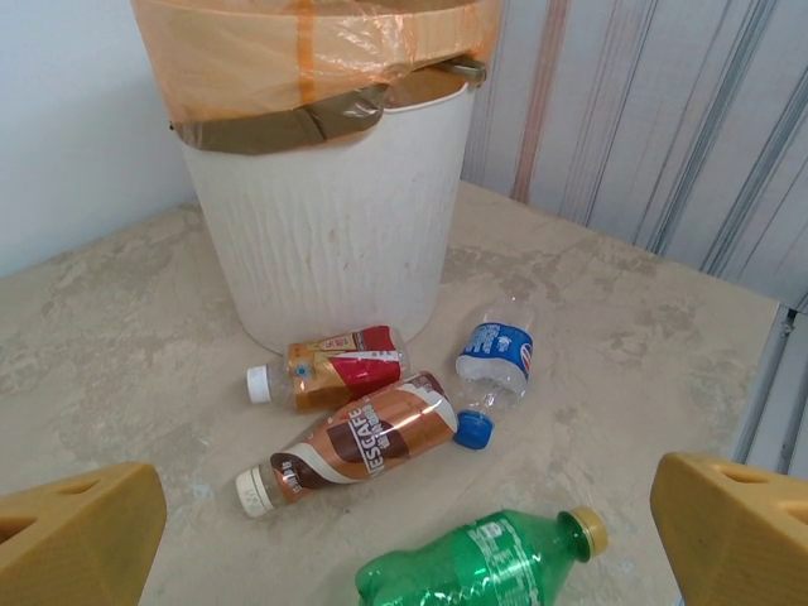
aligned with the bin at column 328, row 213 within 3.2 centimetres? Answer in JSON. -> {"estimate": false}
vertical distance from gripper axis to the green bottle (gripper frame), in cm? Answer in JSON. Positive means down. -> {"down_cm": 18.5}
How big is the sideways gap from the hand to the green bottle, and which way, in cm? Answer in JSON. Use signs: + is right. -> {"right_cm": 4.2}
